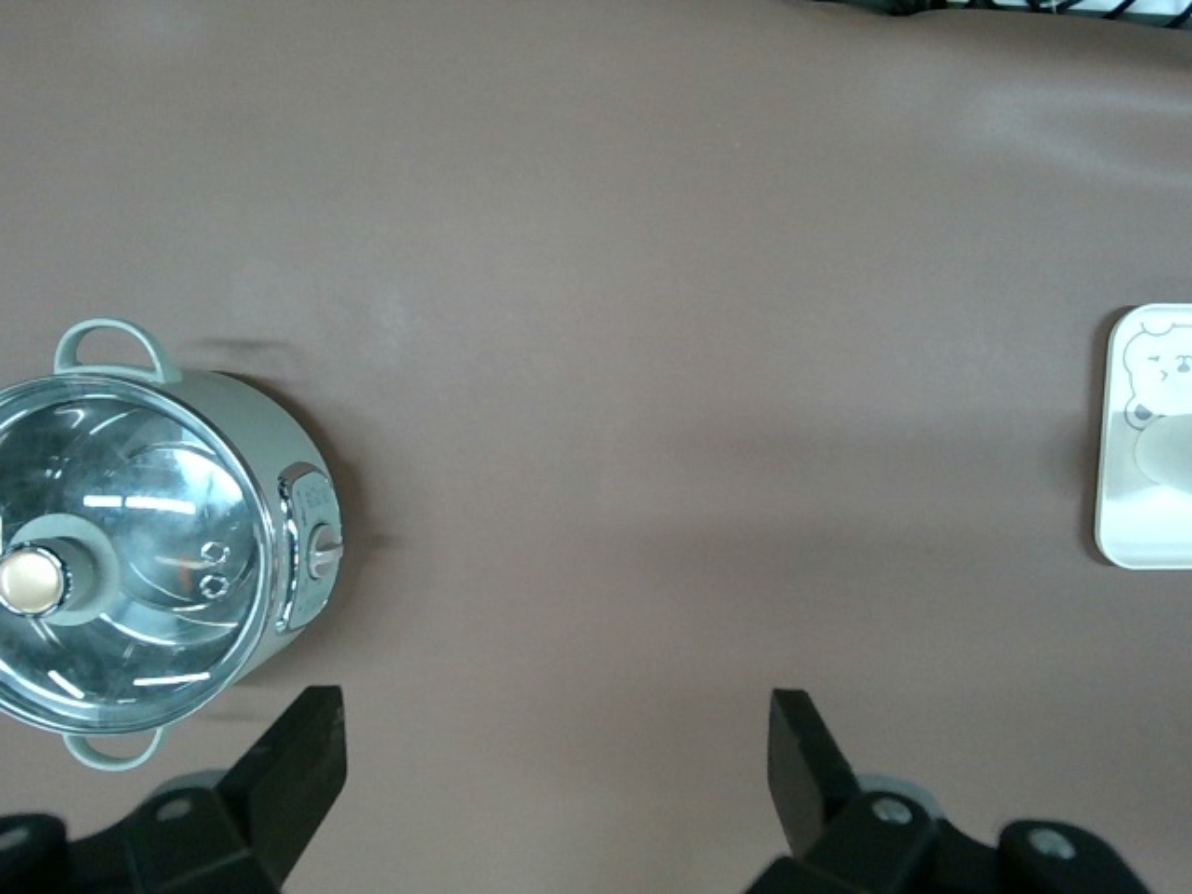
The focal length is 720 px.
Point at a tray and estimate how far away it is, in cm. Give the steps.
Pixel: (1140, 438)
Endpoints: (1143, 306), (1143, 568)
Apparent size = 568 - 306 = 262 px
Real size ≈ 22.0 cm
Depth = focal length · real size / apparent size = 720 · 22.0 / 262 = 60.5 cm
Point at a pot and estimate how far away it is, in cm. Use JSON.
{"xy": [159, 541], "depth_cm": 53.9}
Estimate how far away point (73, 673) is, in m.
0.503
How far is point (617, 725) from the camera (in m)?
0.620
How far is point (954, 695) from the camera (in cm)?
62.1
